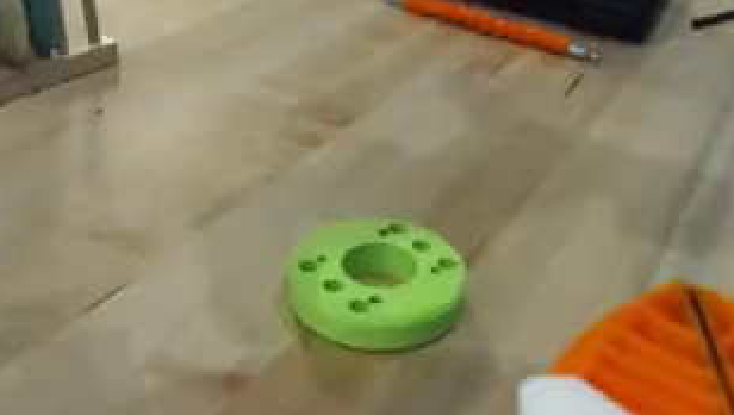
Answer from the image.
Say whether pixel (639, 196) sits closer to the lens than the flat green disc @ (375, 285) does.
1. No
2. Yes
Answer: 1
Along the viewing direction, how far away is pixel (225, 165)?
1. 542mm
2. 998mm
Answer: 1
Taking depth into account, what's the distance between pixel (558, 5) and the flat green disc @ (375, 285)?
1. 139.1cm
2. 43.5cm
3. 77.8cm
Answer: 2
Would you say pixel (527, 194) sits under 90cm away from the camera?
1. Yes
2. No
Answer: 1
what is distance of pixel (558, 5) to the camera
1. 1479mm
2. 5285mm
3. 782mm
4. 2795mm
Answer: 3
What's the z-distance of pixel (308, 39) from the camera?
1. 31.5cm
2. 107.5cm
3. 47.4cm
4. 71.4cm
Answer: 4
